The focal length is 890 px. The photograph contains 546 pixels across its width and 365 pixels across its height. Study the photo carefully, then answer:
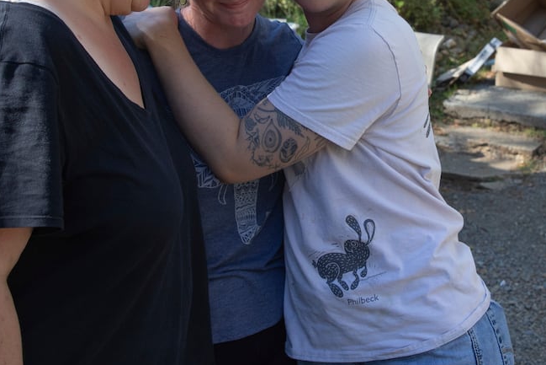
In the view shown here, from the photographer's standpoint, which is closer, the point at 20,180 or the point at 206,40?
the point at 20,180

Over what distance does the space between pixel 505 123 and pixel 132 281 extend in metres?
6.36

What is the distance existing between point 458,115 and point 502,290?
303 centimetres

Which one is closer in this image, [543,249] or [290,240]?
[290,240]

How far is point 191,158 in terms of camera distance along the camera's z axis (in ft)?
5.07

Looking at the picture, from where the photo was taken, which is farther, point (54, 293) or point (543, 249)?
point (543, 249)

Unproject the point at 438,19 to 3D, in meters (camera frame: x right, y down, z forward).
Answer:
(1.86, -1.82, 9.78)

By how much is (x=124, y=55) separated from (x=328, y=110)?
359 millimetres

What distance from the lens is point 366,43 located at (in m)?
1.55

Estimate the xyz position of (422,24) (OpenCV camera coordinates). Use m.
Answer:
(1.62, -1.70, 9.45)

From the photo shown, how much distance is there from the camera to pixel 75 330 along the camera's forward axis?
4.29 feet

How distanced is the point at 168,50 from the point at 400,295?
0.59 meters

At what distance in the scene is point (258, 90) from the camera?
1779 mm

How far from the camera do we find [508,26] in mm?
7841

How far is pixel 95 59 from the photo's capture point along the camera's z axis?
4.22ft

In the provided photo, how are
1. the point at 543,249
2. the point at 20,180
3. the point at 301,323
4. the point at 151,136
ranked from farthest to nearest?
the point at 543,249
the point at 301,323
the point at 151,136
the point at 20,180

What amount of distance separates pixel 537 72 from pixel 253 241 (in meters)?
6.51

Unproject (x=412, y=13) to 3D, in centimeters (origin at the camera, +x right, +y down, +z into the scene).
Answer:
(150, -181, 935)

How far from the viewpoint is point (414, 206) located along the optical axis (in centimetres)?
164

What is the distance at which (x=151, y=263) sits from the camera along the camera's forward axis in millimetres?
1344

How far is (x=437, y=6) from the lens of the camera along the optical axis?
1029 cm

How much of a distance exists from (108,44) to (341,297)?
0.61 m

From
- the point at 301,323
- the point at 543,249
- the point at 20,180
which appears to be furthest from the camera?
the point at 543,249
